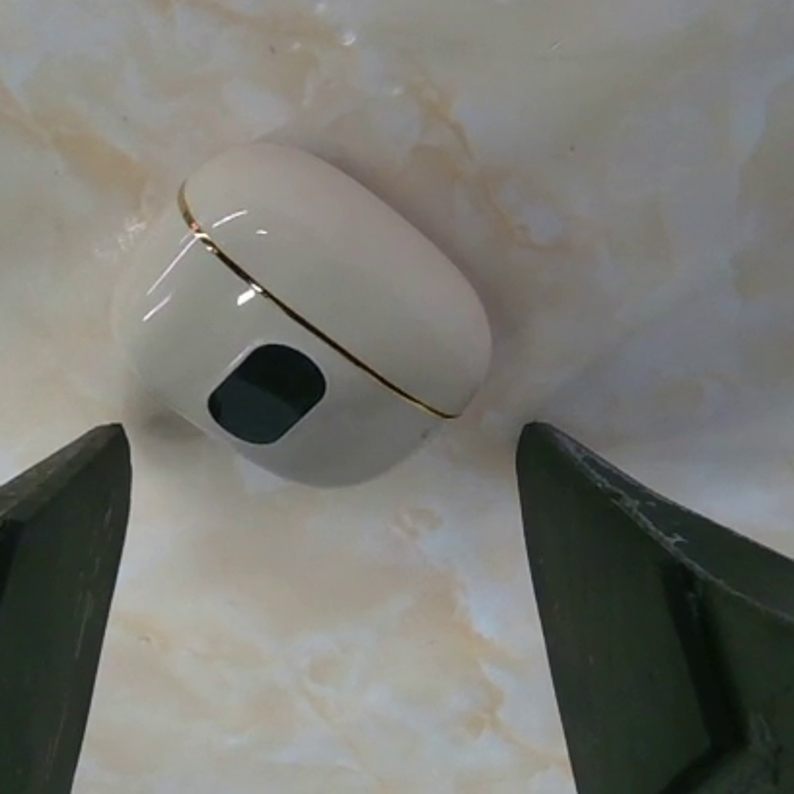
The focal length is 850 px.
### If I'm looking through this camera, how far away is the cream-white charging case seen at (300,322)? In inches, please.
4.7

### How wide is the cream-white charging case seen at (300,322) where the fingers would close on it? In inches, please.
2.1

